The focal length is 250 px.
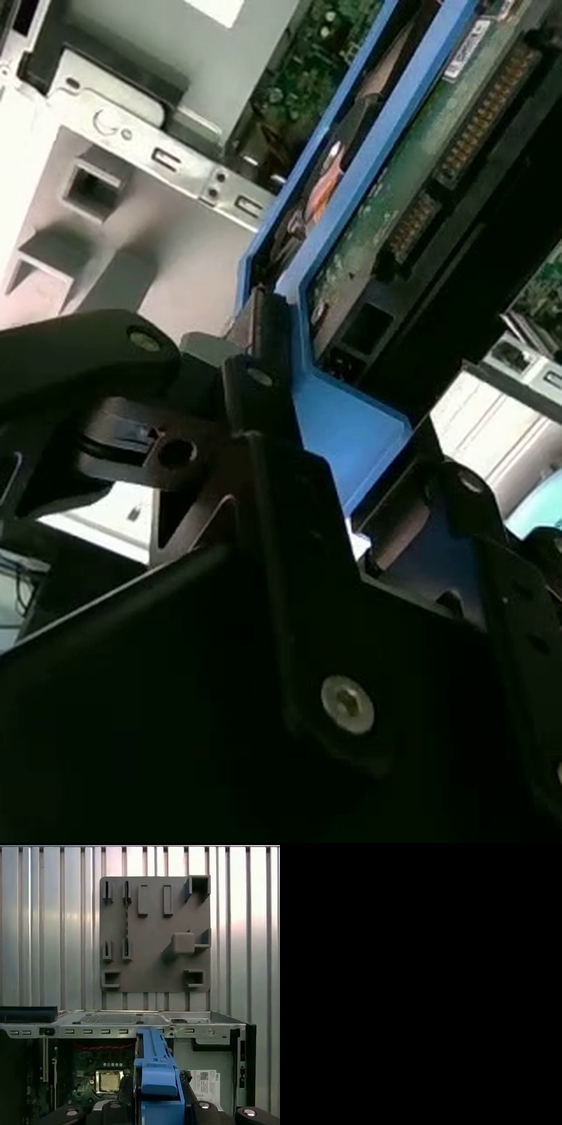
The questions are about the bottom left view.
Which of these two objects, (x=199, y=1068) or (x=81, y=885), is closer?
(x=199, y=1068)

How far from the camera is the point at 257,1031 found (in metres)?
0.482

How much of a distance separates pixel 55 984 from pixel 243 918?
384mm

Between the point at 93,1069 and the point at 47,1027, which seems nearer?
the point at 47,1027

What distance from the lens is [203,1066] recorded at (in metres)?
0.324

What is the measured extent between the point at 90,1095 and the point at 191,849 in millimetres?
503

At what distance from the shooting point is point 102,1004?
1.571ft

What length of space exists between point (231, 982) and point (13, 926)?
1.412 feet

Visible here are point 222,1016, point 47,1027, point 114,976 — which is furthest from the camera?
point 114,976

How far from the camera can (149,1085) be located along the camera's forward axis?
123 millimetres

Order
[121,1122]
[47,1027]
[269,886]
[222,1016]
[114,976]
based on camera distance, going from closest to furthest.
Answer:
[121,1122]
[47,1027]
[222,1016]
[114,976]
[269,886]

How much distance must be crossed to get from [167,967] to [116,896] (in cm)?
16.4

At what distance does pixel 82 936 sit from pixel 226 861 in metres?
0.312

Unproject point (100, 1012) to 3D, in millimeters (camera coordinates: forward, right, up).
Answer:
(456, -71, -49)

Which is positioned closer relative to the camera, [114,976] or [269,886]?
[114,976]

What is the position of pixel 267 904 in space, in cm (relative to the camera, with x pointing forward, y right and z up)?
(48.3, 24.6, 15.4)

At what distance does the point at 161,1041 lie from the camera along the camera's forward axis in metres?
0.212

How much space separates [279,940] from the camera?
0.483m

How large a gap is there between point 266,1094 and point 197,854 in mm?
483

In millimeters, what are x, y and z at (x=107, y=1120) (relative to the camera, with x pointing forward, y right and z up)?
(96, -12, -53)

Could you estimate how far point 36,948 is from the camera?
1.567ft

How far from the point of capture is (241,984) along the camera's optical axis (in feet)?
1.582

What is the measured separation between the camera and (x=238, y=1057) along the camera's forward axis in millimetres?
315
